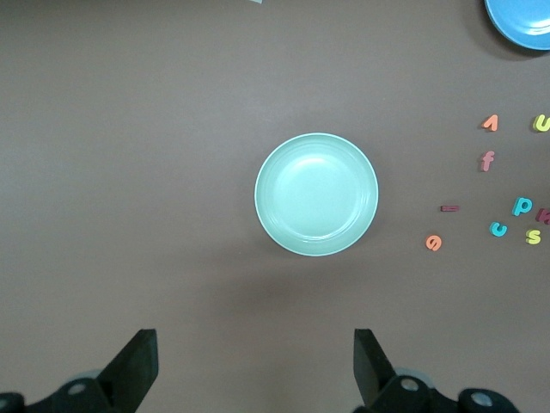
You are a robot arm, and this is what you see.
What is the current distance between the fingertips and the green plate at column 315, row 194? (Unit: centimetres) Distance is 40 centimetres.
